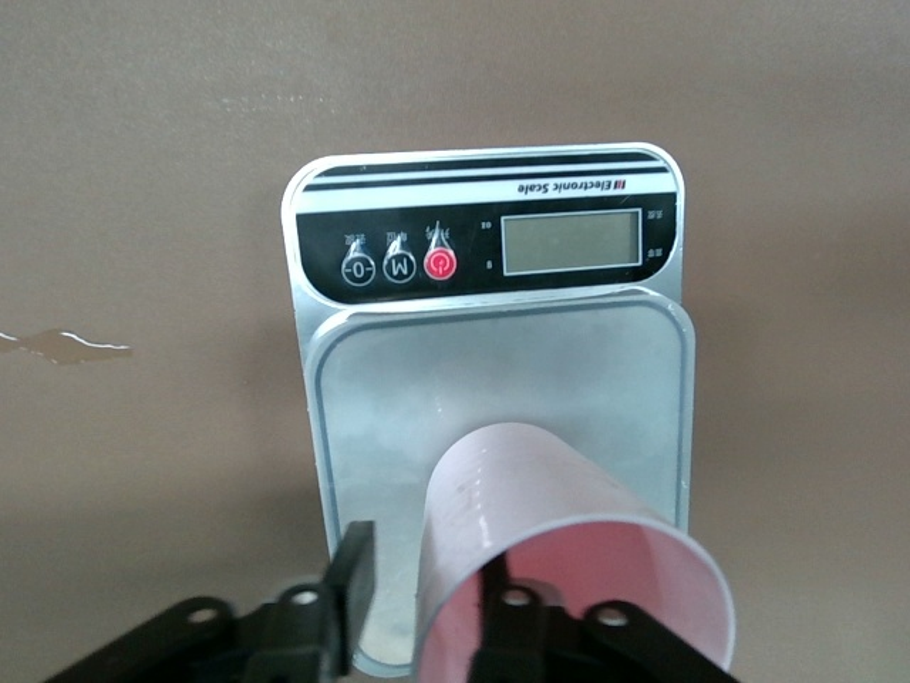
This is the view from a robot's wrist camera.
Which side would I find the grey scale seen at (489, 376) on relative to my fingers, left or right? Right, I think.
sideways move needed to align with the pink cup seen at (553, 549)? Estimate: 4.3 cm to the right.
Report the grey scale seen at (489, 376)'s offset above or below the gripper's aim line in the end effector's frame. It's 4.9 cm up in the gripper's frame.
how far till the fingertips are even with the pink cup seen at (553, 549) About 2.3 cm.
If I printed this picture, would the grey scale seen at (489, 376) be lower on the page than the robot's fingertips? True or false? False.
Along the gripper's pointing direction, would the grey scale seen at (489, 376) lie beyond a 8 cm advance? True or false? False.
